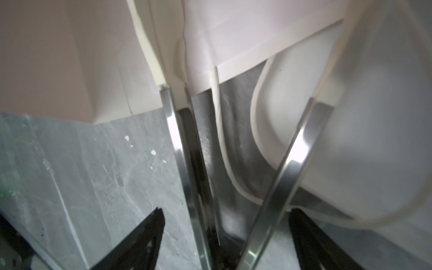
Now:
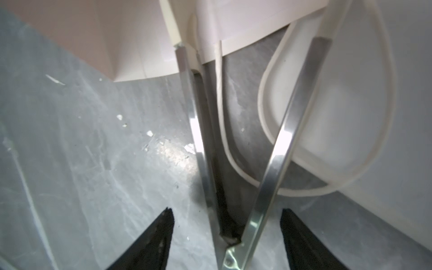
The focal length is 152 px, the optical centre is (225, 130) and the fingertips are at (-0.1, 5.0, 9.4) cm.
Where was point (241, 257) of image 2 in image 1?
out of view
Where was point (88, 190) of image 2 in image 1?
[108, 204]
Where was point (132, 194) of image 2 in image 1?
[143, 209]
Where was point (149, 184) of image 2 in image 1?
[157, 200]
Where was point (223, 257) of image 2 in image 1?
out of view
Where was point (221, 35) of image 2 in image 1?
[216, 60]
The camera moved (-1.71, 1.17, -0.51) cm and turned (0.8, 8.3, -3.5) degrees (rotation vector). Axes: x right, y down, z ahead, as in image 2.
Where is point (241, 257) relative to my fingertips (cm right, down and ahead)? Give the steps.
Match in image 1: out of view, so can't triangulate
Estimated depth ≈ 9.3 cm
Right of the camera ≈ 1.0 cm
Down from the camera ≈ 7.4 cm
Offset = (right, down, depth) - fingertips = (1.0, 7.4, 9.3) - (-0.1, 5.0, 9.4) = (1.1, 2.4, -0.1) cm
Between the fingers? no
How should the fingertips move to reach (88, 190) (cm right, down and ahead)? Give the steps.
Match in image 1: (108, 204)
Lens distortion: small
Without the rotation = (108, 204) rotated by (-0.8, -8.3, 3.5) degrees = (62, 208)
Parallax in x = 62 - 88 = -26 px
Pixels from centre = 62 - 225 = -163 px
Depth = (focal length × move right - pixels from centre × move ahead) / parallax = (152 × (-1.71) - (-163) × (-0.51)) / (-26) = (-259.92 - 83.13) / (-26) = -343.05 / (-26) = 13.2 cm
Right of the camera ≈ -12.0 cm
Down from the camera ≈ 4.9 cm
Offset = (right, down, depth) - fingertips = (-12.0, 4.9, 13.2) - (-0.1, 5.0, 9.4) = (-11.9, -0.1, 3.8) cm
Between the fingers? no
